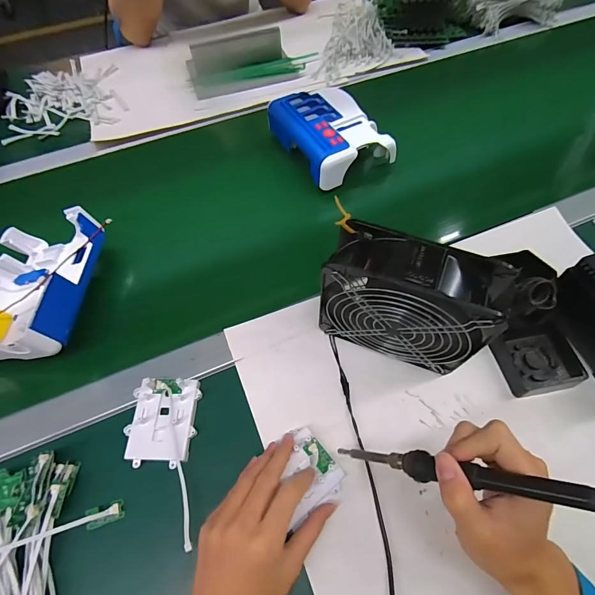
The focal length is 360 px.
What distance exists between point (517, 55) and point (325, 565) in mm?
998

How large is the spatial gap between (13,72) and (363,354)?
87.8 centimetres

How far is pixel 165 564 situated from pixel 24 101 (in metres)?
0.790

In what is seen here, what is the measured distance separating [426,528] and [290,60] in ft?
2.567

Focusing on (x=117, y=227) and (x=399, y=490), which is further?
(x=117, y=227)

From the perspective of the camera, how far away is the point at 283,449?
339mm

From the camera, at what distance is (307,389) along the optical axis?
0.395 metres

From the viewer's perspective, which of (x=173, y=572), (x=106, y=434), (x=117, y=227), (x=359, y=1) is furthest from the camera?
(x=359, y=1)

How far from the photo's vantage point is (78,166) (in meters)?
0.606

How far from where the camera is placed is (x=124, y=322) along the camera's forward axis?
669 mm

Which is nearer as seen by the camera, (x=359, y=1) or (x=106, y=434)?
(x=106, y=434)

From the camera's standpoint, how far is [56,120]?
63.6 cm

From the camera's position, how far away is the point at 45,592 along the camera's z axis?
11.78 inches

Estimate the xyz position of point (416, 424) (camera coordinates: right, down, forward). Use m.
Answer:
(0.124, 0.132, 0.372)

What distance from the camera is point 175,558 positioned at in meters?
0.331

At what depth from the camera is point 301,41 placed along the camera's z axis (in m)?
0.726

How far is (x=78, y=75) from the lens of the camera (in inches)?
27.95

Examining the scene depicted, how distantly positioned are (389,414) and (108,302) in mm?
532

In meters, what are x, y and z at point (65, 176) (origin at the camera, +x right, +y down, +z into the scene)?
(-0.390, -0.203, 0.601)

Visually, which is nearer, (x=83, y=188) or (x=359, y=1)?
(x=83, y=188)

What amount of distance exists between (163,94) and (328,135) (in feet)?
1.226

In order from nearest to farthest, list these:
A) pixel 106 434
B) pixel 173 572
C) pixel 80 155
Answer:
pixel 173 572
pixel 106 434
pixel 80 155

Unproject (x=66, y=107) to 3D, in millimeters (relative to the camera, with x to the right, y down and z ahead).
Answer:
(-422, -346, 652)
